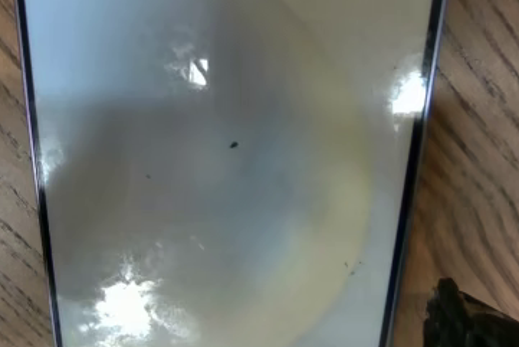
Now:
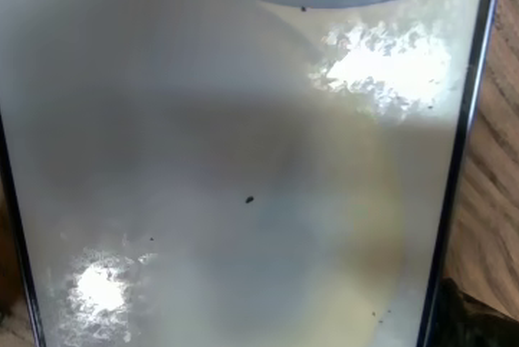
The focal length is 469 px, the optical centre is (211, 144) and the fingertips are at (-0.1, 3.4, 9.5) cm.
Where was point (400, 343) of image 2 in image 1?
[371, 296]
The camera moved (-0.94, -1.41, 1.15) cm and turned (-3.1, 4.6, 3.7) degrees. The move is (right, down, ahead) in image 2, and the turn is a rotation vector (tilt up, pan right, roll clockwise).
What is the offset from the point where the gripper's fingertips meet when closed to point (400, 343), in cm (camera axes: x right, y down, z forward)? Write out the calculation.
Same point in image 1: (371, 296)
Lens distortion: small
Without the rotation = (371, 296) rotated by (3.1, -4.6, -3.7) degrees = (336, 256)
Disparity in y = 256 − 343 = -87 px
Pixels from centre = 256 − 144 = 112 px
Depth = (focal length × move down − pixels from centre × move ahead) ÷ disparity = (469 × (-1.41) − 112 × 1.15) ÷ (-87) = (-661.29 − 128.8) ÷ (-87) = -790.09 ÷ (-87) = 9.1 cm
Right of the camera = (x − centre x) × depth ÷ focal length = (400 − 211) × 9.1 ÷ 469 = 3.7 cm
Down from the camera = (y − centre y) × depth ÷ focal length = (343 − 144) × 9.1 ÷ 469 = 3.9 cm
From the fingertips = (right, down, depth) − fingertips = (3.7, 3.9, 9.1) − (-0.1, 3.4, 9.5) = (3.8, 0.5, -0.4) cm
Would the fingertips close on that exact spot? maybe
